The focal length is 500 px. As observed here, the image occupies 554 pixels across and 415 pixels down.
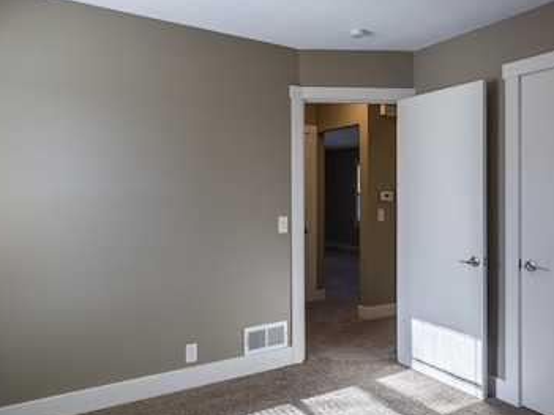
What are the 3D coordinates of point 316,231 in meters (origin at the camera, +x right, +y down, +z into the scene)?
(0.50, 0.30, 6.27)

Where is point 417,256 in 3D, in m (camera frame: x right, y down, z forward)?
(1.06, 0.37, 3.73)

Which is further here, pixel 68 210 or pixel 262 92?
pixel 262 92

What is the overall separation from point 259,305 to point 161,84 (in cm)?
172

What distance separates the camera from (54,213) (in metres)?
3.06

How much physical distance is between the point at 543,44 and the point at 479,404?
228cm

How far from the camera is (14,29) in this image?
9.64 ft

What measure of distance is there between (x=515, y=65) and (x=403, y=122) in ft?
3.06

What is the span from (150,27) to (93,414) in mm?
2449

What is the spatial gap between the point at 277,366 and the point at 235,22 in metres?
2.51

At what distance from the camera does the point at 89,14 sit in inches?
124

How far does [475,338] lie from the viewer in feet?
10.8

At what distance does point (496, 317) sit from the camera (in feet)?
10.7

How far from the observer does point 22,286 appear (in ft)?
9.79

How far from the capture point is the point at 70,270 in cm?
311

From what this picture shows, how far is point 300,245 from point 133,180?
137 centimetres

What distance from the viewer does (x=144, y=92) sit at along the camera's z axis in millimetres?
3315

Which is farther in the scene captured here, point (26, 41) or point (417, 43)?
point (417, 43)

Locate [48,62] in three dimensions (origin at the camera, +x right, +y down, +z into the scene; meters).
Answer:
(-1.32, -0.85, 3.03)

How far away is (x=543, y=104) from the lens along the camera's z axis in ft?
9.56
